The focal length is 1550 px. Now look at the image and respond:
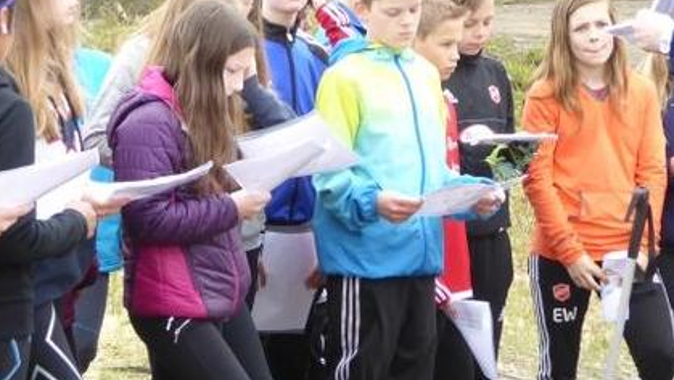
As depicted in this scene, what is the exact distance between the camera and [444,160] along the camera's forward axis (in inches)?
204

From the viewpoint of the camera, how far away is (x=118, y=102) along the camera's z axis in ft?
14.9

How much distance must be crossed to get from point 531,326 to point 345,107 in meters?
5.69

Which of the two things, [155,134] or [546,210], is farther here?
[546,210]

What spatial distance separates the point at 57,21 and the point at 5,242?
0.95 metres

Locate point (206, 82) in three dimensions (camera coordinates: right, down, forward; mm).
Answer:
(-365, -299, 4331)

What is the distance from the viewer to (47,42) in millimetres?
4318

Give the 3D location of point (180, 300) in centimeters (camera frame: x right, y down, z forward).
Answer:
(-43, 30, 423)

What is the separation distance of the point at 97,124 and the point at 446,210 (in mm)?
1124

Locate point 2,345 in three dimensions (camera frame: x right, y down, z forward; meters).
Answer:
(-0.81, 0.37, 3.72)

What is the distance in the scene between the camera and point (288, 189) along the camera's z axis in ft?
17.4

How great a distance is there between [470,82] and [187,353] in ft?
6.72

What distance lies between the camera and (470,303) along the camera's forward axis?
542cm

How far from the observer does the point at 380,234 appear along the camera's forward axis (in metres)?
4.97

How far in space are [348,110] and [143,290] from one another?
1104 millimetres

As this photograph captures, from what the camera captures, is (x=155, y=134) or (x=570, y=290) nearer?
(x=155, y=134)

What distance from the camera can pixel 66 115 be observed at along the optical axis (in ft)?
14.7

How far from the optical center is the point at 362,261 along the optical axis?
16.4ft

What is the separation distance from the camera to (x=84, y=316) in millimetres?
5347

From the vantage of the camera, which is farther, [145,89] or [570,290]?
[570,290]

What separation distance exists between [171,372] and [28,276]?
674 mm
